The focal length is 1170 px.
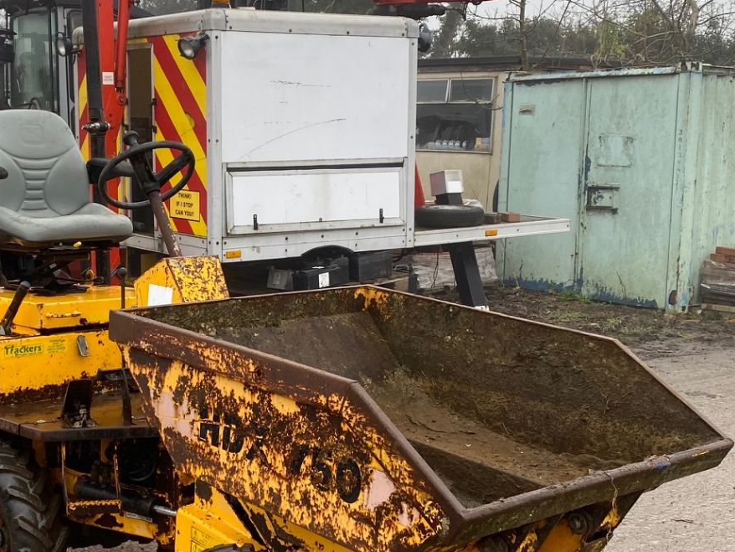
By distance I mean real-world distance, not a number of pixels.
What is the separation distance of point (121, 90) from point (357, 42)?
5.22 ft

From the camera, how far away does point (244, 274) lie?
7353mm

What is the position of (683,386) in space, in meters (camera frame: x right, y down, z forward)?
(2.02, 0.72, 7.90)

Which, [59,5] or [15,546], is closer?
[15,546]

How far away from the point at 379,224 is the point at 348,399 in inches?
200

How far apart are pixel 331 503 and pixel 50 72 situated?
6.81 m

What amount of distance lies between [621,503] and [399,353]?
1.18 m

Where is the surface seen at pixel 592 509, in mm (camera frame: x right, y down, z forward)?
(514, 541, 2793)

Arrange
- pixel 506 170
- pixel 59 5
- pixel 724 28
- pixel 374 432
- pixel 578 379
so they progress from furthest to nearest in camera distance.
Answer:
1. pixel 724 28
2. pixel 506 170
3. pixel 59 5
4. pixel 578 379
5. pixel 374 432

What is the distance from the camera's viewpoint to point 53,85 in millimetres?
8703

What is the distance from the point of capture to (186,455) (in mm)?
3067

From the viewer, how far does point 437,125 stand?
13108 mm

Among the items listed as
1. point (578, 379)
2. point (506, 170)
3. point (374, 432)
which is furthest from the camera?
point (506, 170)

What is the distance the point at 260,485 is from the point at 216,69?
4233 mm

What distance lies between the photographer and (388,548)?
2.55 m

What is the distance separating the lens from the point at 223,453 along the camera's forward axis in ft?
9.64

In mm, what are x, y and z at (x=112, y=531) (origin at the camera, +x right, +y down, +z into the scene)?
(-846, 850, 3820)

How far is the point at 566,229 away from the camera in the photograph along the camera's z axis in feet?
30.7

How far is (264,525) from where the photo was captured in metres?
2.93

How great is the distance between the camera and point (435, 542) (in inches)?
96.5

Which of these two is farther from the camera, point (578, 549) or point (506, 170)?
point (506, 170)

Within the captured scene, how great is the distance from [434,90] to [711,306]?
13.1 ft

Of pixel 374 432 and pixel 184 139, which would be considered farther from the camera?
pixel 184 139
